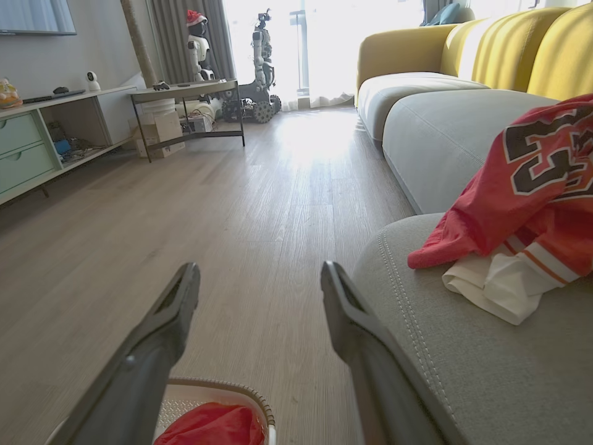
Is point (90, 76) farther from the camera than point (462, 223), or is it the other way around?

point (90, 76)

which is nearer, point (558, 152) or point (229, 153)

point (558, 152)

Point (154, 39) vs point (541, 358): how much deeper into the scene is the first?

roughly 292 cm

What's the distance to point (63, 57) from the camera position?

roughly 196 cm

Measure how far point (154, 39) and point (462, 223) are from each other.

roughly 389 cm

